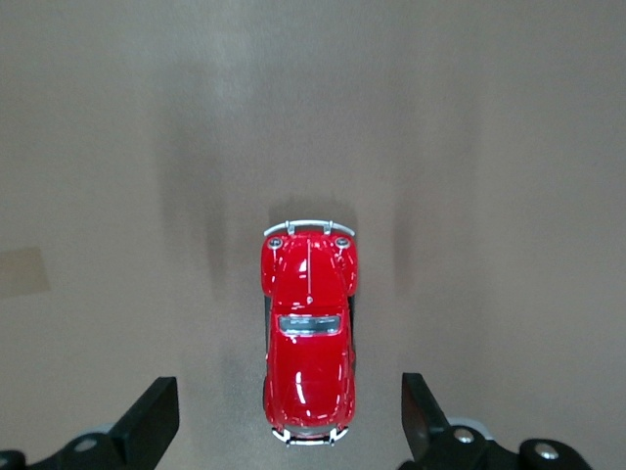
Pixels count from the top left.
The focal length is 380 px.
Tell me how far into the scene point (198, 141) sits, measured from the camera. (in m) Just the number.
0.180
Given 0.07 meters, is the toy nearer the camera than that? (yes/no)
no
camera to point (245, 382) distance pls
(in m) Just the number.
0.200
